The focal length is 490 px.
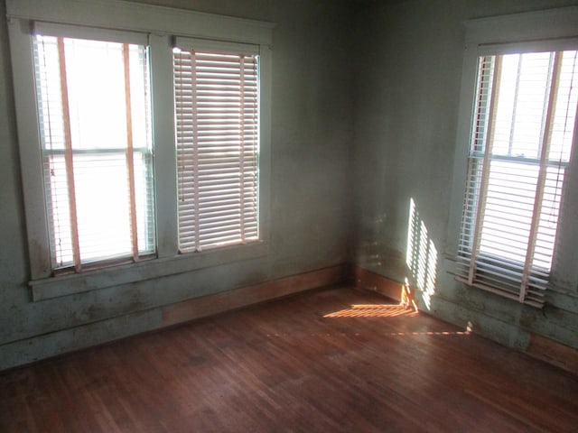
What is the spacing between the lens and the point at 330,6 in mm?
4426

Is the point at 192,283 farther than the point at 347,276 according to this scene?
No

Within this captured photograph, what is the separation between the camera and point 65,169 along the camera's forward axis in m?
3.27

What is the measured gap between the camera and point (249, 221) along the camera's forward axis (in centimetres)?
427

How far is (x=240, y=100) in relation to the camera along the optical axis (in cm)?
398

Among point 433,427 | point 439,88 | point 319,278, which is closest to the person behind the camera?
point 433,427

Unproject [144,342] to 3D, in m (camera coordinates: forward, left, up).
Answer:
(3.72, 1.10, -0.96)

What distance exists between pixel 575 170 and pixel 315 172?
218 cm

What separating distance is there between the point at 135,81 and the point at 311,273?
7.94 feet

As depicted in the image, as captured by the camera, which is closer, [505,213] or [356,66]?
[505,213]

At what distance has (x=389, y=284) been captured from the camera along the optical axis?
4688 millimetres

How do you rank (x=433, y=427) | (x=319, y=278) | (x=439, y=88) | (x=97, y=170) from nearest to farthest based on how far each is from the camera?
(x=433, y=427), (x=97, y=170), (x=439, y=88), (x=319, y=278)

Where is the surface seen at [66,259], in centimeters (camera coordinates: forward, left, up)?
(341, 155, -30)

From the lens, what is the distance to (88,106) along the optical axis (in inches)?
130

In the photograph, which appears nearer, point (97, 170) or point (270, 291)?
point (97, 170)

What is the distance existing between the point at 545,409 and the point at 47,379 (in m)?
3.16

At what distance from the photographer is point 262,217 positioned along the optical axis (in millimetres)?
4324

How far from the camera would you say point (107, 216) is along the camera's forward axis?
11.5 feet

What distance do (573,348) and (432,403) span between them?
3.87ft

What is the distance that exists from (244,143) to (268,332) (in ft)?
5.13

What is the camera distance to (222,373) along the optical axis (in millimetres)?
3326

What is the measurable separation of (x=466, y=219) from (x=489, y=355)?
105 cm

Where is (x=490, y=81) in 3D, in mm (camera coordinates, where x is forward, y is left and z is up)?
(3631, -1499, 1003)
